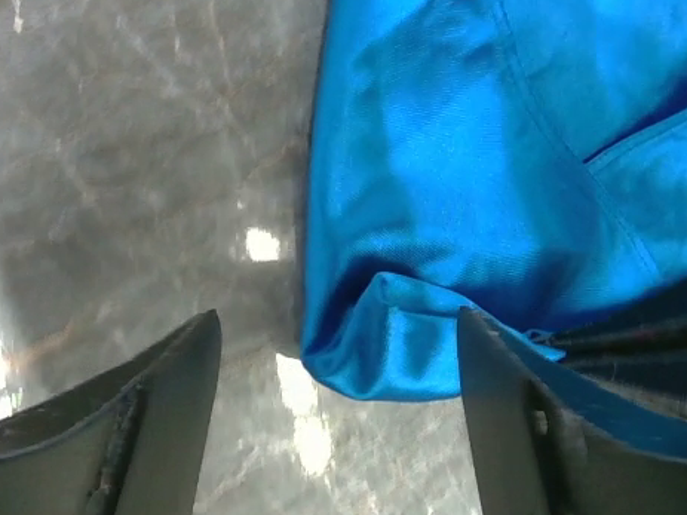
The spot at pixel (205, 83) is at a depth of 16.8 cm.
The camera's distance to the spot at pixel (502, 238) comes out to 21.4 cm.
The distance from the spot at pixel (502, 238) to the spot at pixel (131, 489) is 16.1 cm.
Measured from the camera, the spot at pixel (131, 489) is 8.9 cm away.
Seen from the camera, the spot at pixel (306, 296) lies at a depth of 18.5 cm.
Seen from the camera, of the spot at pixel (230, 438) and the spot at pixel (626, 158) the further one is the spot at pixel (626, 158).
